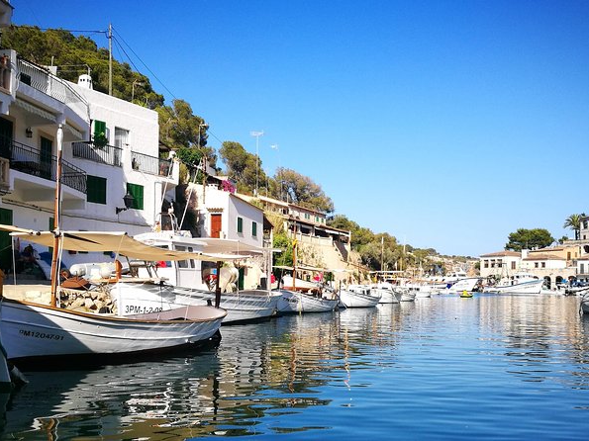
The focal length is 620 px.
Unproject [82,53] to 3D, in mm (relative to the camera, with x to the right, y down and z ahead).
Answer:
(-17992, -14168, 52799)

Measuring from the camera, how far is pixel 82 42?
58.9 metres

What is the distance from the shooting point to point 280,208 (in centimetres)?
7427

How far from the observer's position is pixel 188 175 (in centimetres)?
4791

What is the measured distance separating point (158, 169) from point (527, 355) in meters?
25.1

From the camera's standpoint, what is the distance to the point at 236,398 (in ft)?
41.7

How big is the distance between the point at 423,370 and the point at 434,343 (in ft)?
25.4

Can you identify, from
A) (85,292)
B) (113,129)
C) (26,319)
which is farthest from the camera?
(113,129)

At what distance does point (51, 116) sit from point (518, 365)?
21.5m

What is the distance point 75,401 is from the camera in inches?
480

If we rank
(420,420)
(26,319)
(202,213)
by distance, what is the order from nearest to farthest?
(420,420) < (26,319) < (202,213)

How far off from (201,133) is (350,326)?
4319 centimetres

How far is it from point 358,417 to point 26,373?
855 cm

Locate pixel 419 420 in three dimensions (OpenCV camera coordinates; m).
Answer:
(2.22, 3.57, 11.00)

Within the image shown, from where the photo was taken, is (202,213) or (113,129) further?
(202,213)

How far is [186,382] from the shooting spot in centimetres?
1466

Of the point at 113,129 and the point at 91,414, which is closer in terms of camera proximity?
the point at 91,414

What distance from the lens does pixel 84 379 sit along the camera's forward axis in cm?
1475

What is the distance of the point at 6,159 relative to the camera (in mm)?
23357

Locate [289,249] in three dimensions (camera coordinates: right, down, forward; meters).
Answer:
(-0.49, 2.89, 61.26)

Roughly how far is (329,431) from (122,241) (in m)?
10.7

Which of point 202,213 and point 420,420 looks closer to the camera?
point 420,420

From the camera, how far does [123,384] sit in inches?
561
